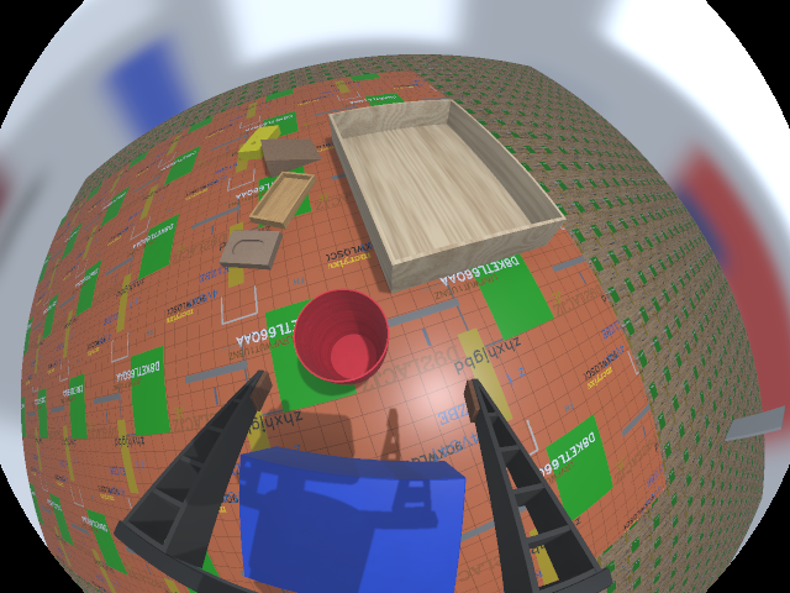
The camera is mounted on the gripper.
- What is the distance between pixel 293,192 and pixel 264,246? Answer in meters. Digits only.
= 0.09
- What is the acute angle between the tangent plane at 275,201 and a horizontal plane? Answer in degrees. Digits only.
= 1
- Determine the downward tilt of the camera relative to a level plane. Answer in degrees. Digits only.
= 65
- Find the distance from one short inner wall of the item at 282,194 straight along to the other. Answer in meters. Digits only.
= 0.08
